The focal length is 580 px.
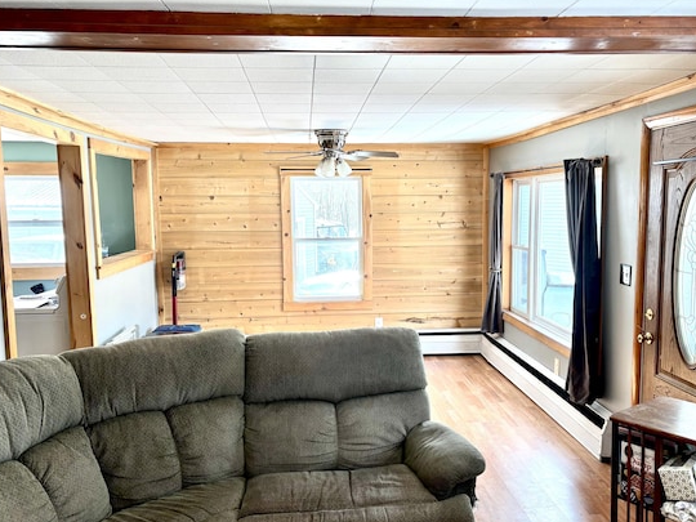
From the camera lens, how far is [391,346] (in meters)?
3.10

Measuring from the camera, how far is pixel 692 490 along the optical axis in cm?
240

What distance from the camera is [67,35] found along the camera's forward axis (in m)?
2.06

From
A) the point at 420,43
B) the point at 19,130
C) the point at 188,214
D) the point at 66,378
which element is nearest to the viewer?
the point at 420,43

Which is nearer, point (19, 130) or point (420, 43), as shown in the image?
point (420, 43)

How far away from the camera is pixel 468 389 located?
546 centimetres

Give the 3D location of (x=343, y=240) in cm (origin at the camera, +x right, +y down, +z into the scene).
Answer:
(-5, -23, 660)

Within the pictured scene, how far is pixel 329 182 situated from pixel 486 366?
8.82 ft

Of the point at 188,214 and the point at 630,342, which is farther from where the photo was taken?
the point at 188,214

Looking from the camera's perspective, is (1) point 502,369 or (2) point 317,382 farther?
(1) point 502,369

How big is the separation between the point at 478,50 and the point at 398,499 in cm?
190

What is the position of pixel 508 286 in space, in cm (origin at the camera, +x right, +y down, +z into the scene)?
(173, 28, 613)

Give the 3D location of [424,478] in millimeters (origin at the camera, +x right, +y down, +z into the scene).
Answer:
(354, 1004, 2627)

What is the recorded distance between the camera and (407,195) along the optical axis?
650cm

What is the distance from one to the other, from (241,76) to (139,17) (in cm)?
89

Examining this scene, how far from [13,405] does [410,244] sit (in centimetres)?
476

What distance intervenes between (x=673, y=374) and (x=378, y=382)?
170cm

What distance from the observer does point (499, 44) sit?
6.97 feet

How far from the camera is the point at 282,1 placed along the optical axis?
1949 millimetres

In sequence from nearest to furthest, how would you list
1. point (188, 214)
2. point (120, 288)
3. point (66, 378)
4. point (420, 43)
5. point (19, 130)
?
point (420, 43), point (66, 378), point (19, 130), point (120, 288), point (188, 214)

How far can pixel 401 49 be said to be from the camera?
218 centimetres

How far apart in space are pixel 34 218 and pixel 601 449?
678 cm

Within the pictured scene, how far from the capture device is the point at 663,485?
8.10ft
